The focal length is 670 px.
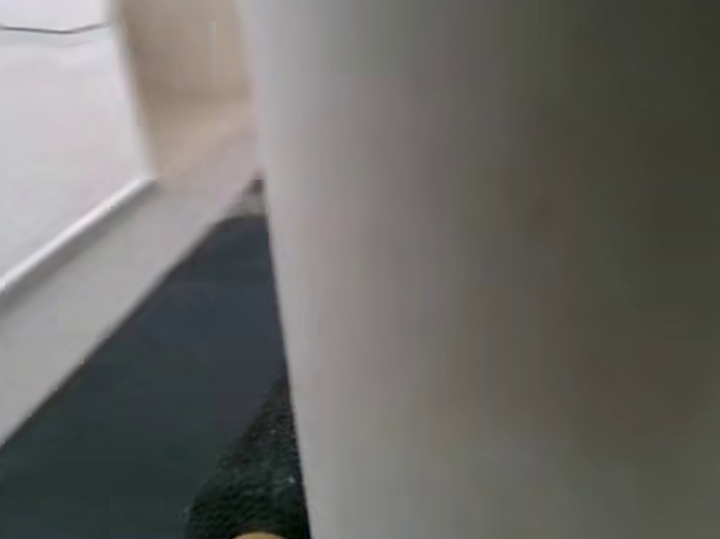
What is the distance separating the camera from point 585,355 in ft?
0.154

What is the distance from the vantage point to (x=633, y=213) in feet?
0.139

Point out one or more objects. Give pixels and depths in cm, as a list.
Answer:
- leg (592,241): 4.4 cm

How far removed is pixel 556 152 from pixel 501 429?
22 mm

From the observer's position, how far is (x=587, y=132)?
4.1 centimetres

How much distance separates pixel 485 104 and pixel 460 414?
2.4 cm

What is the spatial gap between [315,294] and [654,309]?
2.7 cm

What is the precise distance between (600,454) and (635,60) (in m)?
0.029

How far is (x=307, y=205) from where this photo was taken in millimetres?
54

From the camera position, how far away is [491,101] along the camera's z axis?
42 millimetres

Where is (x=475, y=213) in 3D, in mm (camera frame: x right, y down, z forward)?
(8, -4, 46)

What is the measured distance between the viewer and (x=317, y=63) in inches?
1.88

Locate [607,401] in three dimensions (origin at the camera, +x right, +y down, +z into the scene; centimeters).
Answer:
(1.8, 1.0, 4.8)

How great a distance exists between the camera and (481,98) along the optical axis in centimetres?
4.2

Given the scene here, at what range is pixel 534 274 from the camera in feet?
0.150
